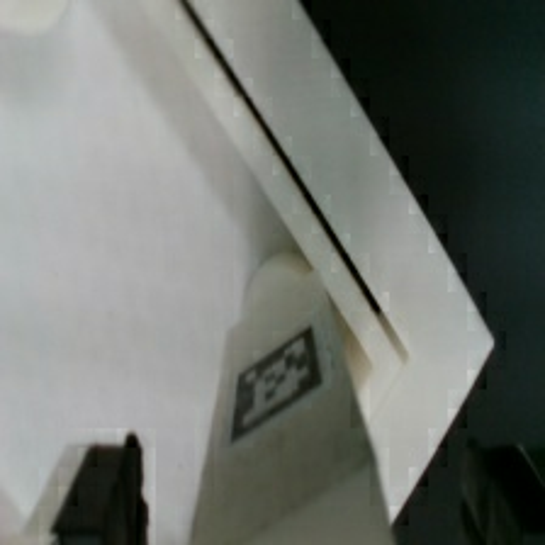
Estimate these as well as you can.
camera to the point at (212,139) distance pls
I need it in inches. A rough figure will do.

I'd estimate 5 in.

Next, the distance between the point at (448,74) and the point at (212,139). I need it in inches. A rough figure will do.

About 3 in apart.

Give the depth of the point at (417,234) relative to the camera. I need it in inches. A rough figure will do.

Close to 5 in.

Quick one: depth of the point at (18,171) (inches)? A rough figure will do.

5 in, roughly.

